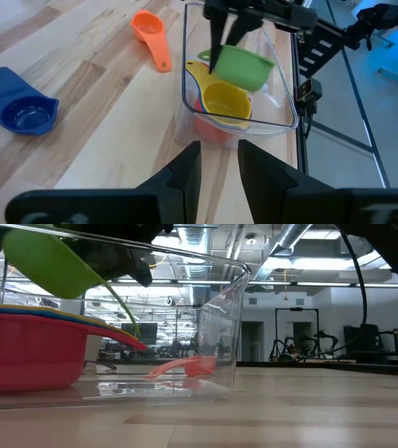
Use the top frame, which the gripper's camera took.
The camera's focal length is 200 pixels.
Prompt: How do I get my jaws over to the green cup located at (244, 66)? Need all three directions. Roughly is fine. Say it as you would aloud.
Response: four centimetres right; three centimetres up; fifteen centimetres forward

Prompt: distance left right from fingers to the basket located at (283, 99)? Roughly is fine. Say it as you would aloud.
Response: seventeen centimetres right

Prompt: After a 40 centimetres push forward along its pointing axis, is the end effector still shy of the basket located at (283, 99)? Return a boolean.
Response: false

